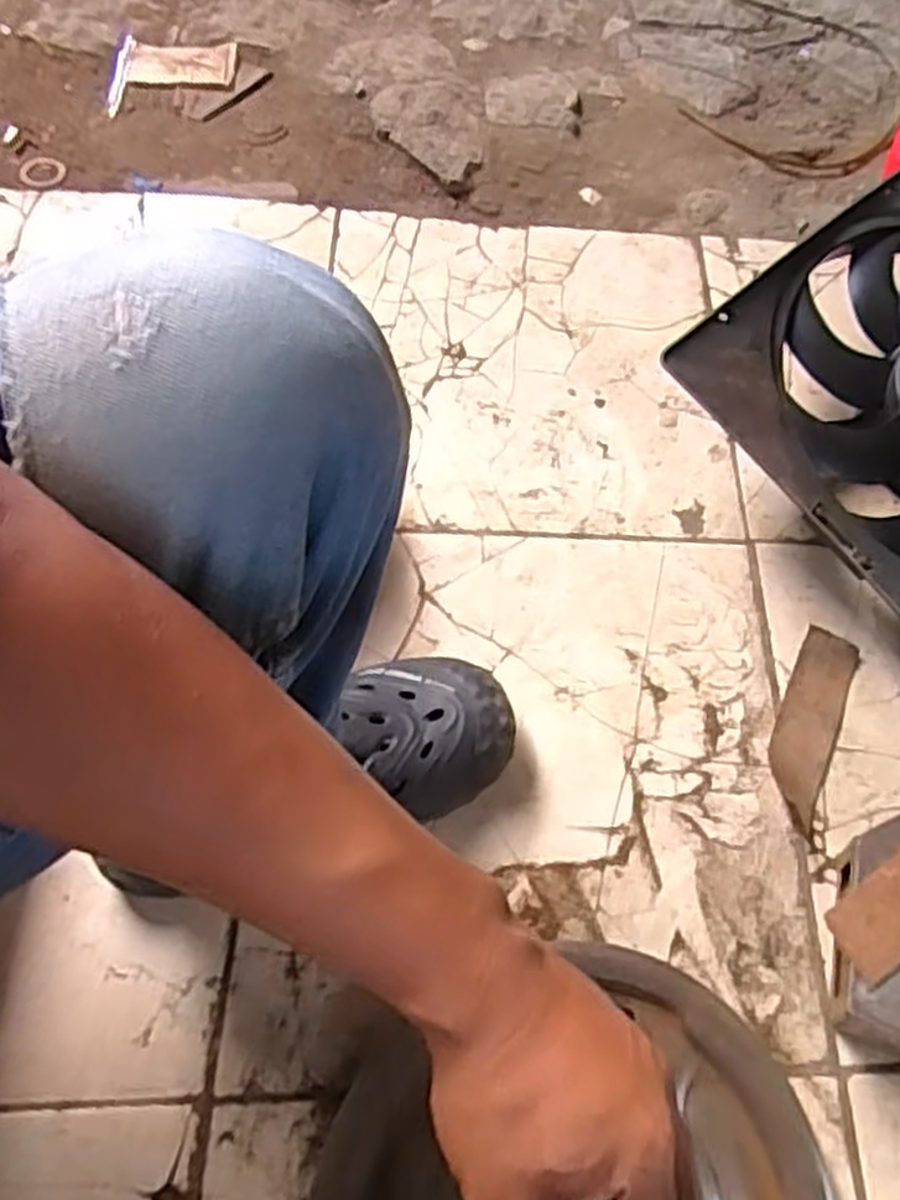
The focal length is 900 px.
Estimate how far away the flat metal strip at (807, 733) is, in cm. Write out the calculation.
Edge pixels: (845, 638), (795, 828)
Physical span ≈ 16.1 cm
Span in the image = √((845 - 795)² + (828 - 638)²) = 196 px
Distance from the camera = focal length · physical span / span in the image = 900 · 16.1 / 196 = 73.9 cm
